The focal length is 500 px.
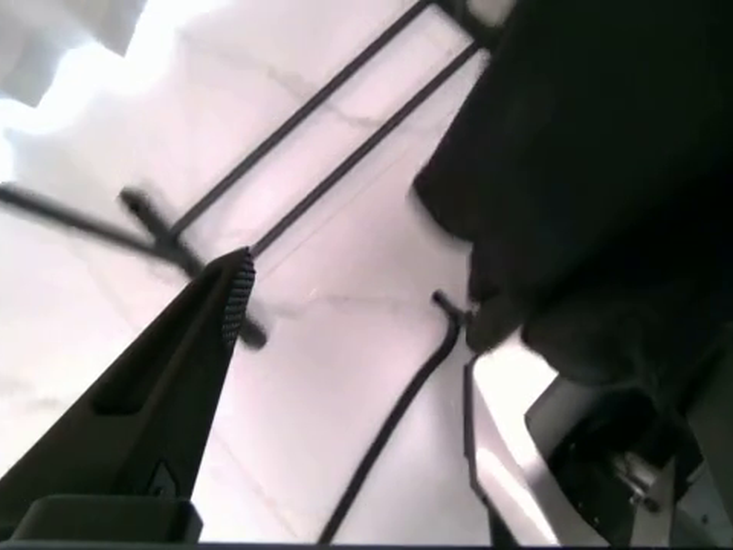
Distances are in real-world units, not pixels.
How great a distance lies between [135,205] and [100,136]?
0.182 metres

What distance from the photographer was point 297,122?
3.294 ft

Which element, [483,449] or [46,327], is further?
[46,327]

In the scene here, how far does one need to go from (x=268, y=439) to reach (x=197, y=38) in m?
0.815

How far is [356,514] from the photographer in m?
0.851

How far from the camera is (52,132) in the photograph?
3.438ft

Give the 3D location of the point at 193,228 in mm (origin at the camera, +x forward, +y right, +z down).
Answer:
(990, -334, -90)

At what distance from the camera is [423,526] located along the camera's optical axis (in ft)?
2.742

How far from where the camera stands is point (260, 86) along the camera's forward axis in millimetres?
1027

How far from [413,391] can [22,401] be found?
0.729 meters

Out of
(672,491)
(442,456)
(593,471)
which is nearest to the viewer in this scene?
(672,491)

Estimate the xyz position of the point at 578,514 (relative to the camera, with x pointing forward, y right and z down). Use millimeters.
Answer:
(583, 255, 289)

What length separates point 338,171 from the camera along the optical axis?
97.5 centimetres

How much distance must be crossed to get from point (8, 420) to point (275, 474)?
1.695ft

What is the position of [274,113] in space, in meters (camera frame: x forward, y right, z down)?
(1.014, -0.184, -0.323)

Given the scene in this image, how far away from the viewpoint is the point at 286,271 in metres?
0.951

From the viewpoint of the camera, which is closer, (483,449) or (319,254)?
(483,449)

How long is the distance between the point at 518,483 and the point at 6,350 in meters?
0.956

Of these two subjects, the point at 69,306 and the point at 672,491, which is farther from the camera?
the point at 69,306

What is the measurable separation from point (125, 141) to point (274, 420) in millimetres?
632

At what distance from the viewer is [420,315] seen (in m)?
0.900

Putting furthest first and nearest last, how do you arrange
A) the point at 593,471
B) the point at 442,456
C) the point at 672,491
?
the point at 442,456
the point at 593,471
the point at 672,491

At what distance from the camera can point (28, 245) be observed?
1.015 meters
